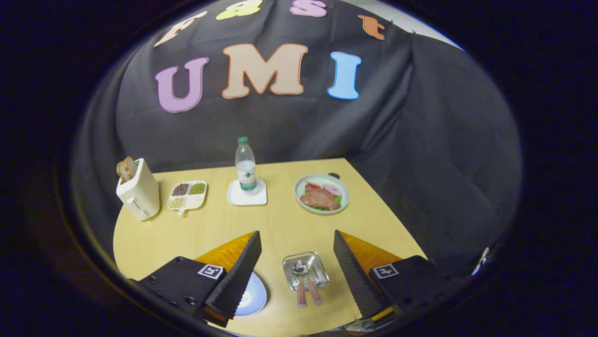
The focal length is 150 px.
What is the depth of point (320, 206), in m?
0.48
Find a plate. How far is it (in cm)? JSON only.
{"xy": [320, 179], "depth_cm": 61.4}
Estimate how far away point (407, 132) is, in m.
0.71
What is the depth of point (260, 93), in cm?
54.0
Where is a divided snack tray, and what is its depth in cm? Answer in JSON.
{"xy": [185, 198], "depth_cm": 43.7}
